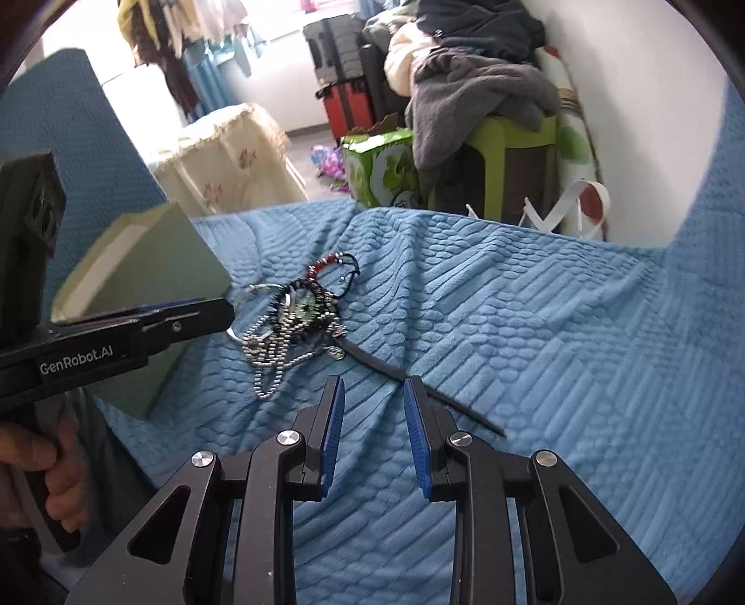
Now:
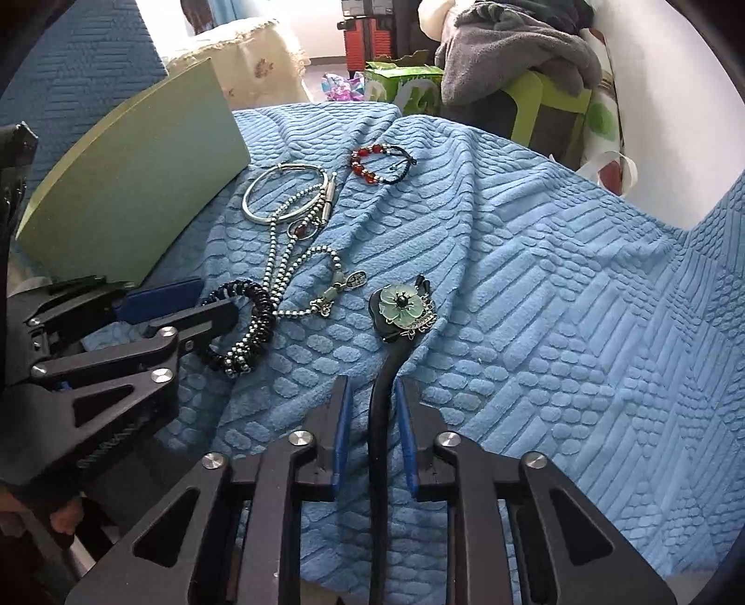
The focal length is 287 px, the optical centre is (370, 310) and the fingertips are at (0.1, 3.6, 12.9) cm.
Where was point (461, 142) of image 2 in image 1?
[405, 238]
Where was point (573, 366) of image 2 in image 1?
[511, 445]
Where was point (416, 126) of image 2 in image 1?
[367, 225]
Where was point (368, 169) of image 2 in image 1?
[323, 283]
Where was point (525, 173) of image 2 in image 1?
[473, 250]
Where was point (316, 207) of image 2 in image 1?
[282, 325]
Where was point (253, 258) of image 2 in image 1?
[239, 376]
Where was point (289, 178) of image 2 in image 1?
[262, 297]
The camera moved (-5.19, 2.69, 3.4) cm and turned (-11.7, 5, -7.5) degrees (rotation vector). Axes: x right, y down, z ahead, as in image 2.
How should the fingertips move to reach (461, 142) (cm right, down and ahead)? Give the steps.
In image 1: (405, 238)
Lens distortion: too large to triangulate
Depth by eye ≈ 20.3 cm
Right of the camera ≈ 7.7 cm
Down from the camera ≈ -14.2 cm
From the fingertips = (right, down, depth) - fingertips = (7.7, -14.2, 20.3) - (0.1, 3.6, 12.9) = (7.6, -17.8, 7.4) cm
Between the fingers? no
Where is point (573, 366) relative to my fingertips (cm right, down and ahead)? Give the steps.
In image 1: (511, 445)
Lens distortion: too large to triangulate
Depth by eye ≈ 12.8 cm
Right of the camera ≈ 11.3 cm
Down from the camera ≈ 3.2 cm
From the fingertips = (right, down, depth) - fingertips = (11.3, 3.2, 12.8) - (0.1, 3.6, 12.9) = (11.2, -0.4, -0.1) cm
Between the fingers? no
